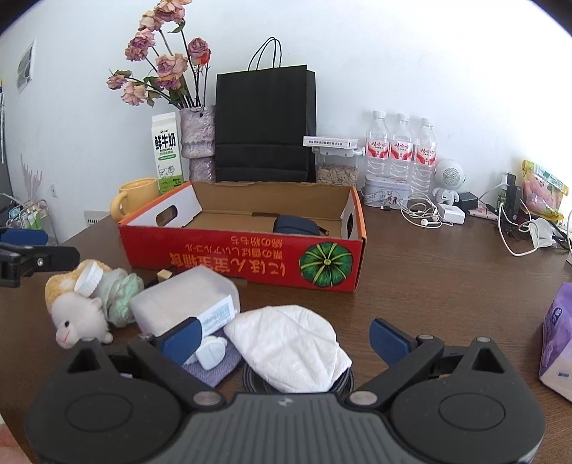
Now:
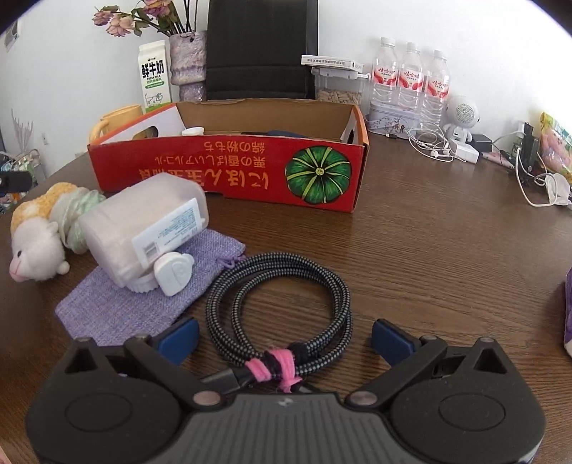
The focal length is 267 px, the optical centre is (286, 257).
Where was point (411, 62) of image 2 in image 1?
[401, 133]
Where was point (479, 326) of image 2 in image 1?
hidden
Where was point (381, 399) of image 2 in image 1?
on the gripper
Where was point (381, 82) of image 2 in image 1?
[375, 155]
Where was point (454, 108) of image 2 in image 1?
[442, 172]
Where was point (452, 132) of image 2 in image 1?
[441, 195]
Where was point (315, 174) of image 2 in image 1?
[323, 264]
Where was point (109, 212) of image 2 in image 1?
[159, 299]
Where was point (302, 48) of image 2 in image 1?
[303, 128]
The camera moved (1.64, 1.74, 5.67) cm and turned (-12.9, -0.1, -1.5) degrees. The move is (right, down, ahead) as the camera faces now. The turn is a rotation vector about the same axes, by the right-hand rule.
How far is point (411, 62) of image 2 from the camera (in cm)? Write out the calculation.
Match in image 1: (401, 133)
Lens distortion: too large to triangulate
Depth: about 42.4 cm
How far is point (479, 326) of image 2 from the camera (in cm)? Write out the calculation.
Match in image 1: hidden, so can't triangulate
Depth: about 15.4 cm
